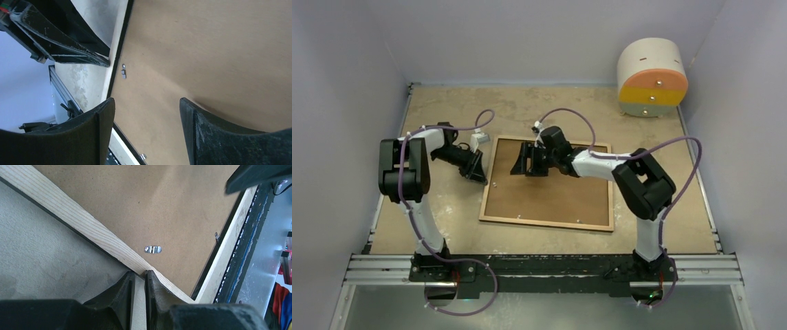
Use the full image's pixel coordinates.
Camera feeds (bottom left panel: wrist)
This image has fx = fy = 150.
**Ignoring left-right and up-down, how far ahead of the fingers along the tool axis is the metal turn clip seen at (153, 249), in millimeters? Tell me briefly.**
Estimated 29 millimeters.

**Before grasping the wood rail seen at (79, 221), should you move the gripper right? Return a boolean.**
False

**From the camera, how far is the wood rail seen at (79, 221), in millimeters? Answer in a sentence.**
Its depth is about 106 millimeters.

